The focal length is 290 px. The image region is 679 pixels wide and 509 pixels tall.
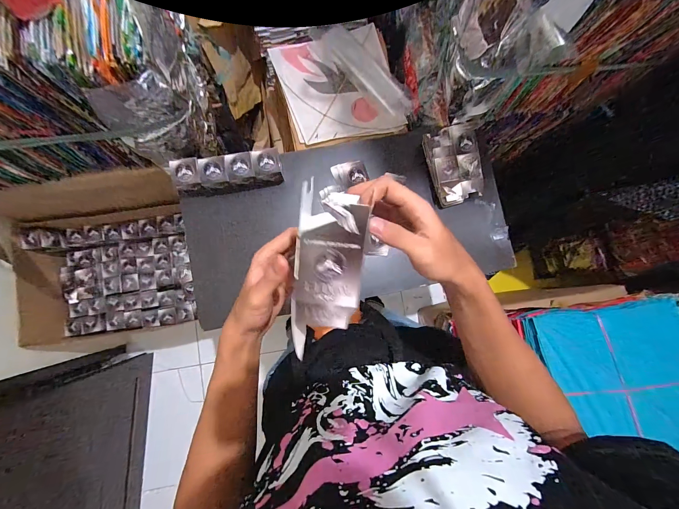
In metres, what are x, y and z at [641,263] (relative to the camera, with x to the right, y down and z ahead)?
(1.054, 0.033, 1.022)

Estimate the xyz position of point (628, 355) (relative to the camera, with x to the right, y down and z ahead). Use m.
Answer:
(0.663, 0.231, 0.672)

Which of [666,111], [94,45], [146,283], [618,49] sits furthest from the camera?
[146,283]

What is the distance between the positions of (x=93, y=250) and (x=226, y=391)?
1.07 meters

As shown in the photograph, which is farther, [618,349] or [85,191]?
[85,191]

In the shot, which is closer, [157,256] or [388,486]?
[388,486]

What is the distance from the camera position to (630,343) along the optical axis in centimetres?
67.6

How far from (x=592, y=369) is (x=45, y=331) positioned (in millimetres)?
1631

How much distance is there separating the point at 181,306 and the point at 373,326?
83.4 centimetres

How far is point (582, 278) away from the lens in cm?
125.4

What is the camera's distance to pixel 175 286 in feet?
3.43

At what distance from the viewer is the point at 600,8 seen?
50.5cm

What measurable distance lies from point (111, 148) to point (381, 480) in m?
0.78

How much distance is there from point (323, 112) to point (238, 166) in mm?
365

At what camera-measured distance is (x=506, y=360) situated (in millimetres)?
325

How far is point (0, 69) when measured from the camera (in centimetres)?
39.8

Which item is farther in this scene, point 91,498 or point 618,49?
point 91,498

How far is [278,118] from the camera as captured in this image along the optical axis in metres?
1.10

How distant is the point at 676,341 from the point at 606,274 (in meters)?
0.55

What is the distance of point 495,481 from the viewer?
18.8 centimetres

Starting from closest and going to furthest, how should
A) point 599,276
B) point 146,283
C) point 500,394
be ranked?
point 500,394 → point 146,283 → point 599,276

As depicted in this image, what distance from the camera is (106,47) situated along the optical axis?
0.43 meters

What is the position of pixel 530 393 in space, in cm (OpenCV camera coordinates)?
(20.8, 15.1, 32.0)
